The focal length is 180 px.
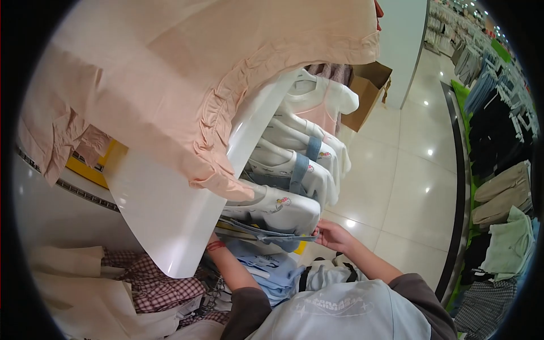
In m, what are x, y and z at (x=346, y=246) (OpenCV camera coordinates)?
(0.166, 0.168, 0.378)

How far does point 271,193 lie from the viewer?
355 millimetres

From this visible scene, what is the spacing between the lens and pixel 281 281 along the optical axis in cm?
52.0

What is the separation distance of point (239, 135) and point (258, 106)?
0.041 m

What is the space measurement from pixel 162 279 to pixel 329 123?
761 millimetres

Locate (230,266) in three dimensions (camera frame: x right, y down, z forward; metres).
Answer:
(-0.117, 0.220, 0.381)

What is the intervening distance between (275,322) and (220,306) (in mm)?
354

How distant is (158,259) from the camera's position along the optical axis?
0.129 metres

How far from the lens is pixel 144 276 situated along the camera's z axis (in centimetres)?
28.4

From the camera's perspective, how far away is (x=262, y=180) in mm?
529

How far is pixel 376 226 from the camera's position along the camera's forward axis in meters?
1.159

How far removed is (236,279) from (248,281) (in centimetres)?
3.0

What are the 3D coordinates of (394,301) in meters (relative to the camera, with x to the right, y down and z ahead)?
(0.183, 0.194, 0.174)

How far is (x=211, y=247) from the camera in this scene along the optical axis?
40.5 centimetres

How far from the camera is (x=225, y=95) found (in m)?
0.124

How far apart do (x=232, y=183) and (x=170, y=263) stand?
11.9 cm

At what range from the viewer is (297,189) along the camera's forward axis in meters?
0.517

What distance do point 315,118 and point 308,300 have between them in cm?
56.9
